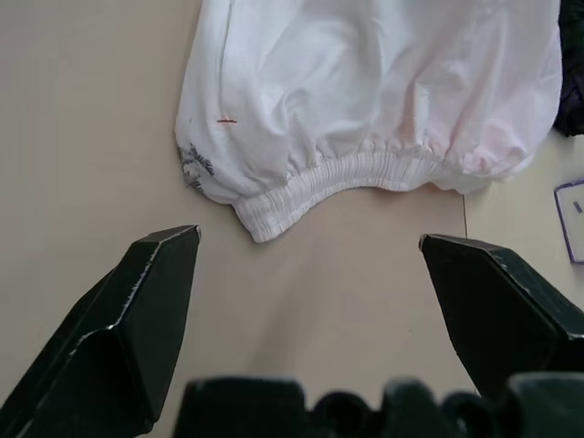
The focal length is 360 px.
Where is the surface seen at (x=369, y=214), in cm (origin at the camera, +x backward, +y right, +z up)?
(-25.3, 5.5, 0.0)

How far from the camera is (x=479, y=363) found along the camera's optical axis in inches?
2.89

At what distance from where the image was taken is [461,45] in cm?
21.0

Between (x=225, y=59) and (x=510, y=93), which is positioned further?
(x=510, y=93)

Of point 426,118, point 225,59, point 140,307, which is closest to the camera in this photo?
point 140,307

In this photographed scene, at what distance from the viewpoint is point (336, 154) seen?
0.726 ft

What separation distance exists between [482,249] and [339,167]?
0.512 ft

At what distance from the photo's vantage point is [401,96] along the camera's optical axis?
225mm

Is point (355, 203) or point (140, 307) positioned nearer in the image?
point (140, 307)

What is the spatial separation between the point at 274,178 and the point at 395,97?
98mm

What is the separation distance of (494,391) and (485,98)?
0.695 feet

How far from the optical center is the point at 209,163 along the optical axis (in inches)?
6.82

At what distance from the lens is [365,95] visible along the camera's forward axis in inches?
8.25

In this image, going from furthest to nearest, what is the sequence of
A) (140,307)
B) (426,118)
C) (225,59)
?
(426,118) > (225,59) > (140,307)

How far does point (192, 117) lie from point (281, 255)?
8.8 cm

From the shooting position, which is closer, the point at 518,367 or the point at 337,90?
the point at 518,367

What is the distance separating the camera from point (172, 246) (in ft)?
0.261

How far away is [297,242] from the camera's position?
21.3 cm

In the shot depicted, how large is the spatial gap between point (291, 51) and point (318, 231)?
10.2 centimetres

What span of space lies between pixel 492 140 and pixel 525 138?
0.082ft

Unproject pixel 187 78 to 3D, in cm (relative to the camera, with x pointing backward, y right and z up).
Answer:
(-17.6, -5.0, 6.7)

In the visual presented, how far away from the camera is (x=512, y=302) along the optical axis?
0.213 feet

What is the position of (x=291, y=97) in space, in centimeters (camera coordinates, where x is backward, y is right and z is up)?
(-18.3, 0.1, 5.9)
